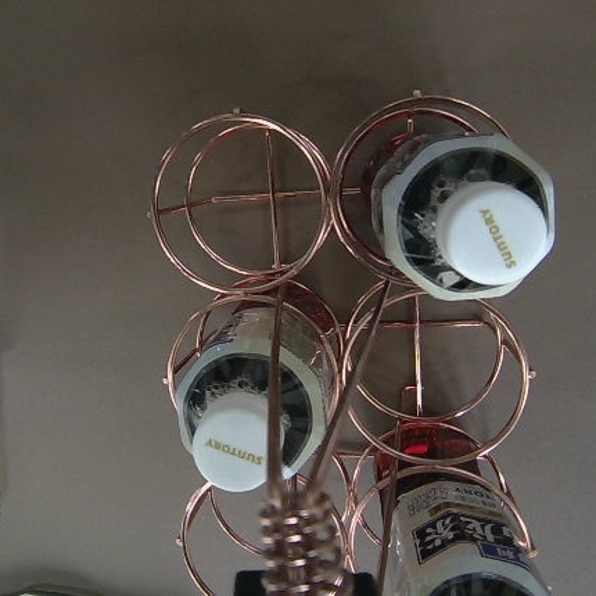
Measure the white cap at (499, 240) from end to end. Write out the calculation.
Actual size ~ 3.6 cm
Edge pixels: (453, 194), (530, 271)
Size in the image = sqrt((530 - 453)**2 + (271 - 194)**2) = 109 px
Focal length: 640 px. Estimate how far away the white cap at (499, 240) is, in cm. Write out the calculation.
Depth = focal length * actual size / size in the image = 640 * 3.6 / 109 = 21.1 cm
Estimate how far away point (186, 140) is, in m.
0.43
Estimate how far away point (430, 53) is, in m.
0.40
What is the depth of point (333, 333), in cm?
42.3
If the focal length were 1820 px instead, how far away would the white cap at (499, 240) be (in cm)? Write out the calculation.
Depth = focal length * actual size / size in the image = 1820 * 3.6 / 109 = 60.1 cm
